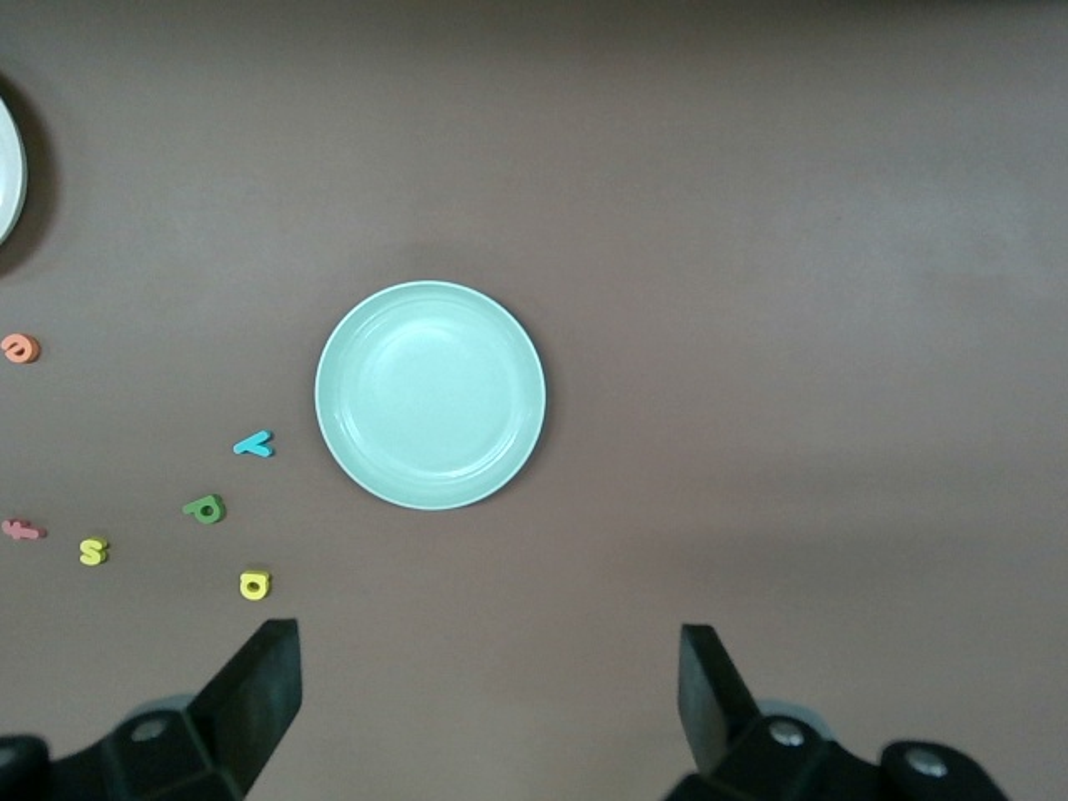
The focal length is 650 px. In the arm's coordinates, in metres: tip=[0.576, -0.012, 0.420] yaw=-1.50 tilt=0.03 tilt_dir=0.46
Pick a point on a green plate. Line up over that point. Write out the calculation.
Green plate: at (431, 392)
Spot straight below the gripper: (527, 432)
Offset right in the picture ≈ -0.084 m
Offset up in the picture ≈ 0.034 m
Picture right, in the arm's axes = (cos(yaw), sin(yaw)) = (cos(-1.50), sin(-1.50)) = (0.071, -0.997)
Picture up, in the arm's axes = (-sin(yaw), cos(yaw)) = (0.997, 0.071)
Move = offset right · picture right + offset up · picture up = -0.084 · (0.071, -0.997) + 0.034 · (0.997, 0.071) = (0.028, 0.086) m
Goal = tip + move = (0.576, -0.012) + (0.028, 0.086) = (0.604, 0.074) m
Distance to move = √(0.028² + 0.086²) = 0.090 m
Lined up already (within 0.02 m)? 0.090 ≥ 0.02, so no
